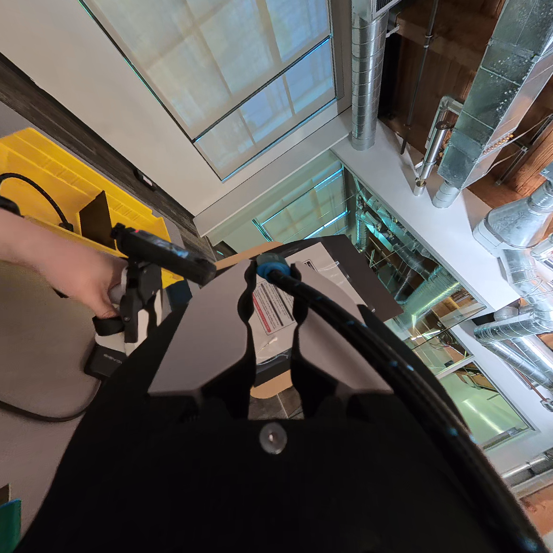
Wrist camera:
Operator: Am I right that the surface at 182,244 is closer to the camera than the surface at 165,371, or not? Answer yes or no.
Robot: no
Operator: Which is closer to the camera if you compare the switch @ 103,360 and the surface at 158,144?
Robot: the switch @ 103,360
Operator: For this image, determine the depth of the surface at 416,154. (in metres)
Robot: 3.04 m
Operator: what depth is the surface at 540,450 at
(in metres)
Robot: 2.79 m
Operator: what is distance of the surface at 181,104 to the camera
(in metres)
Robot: 2.55 m
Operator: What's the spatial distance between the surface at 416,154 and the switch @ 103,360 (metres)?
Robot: 3.83 m
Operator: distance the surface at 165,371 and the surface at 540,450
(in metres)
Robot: 4.68 m
